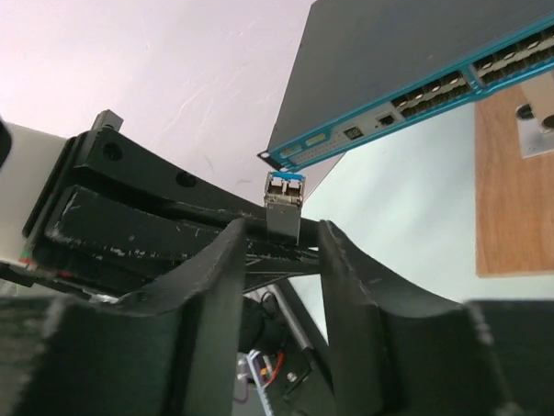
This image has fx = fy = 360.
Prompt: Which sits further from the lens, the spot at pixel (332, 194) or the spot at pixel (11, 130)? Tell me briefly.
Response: I think the spot at pixel (332, 194).

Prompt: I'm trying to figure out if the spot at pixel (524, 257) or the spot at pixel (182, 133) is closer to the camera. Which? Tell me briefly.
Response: The spot at pixel (524, 257) is closer to the camera.

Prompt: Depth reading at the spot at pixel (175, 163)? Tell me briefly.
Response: Its depth is about 773 mm.

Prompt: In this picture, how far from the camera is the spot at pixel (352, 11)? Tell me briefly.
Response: That's 417 mm.

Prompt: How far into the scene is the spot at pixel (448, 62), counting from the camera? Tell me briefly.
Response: 253 mm.

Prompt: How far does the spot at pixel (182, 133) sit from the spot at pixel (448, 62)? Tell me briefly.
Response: Approximately 591 mm.

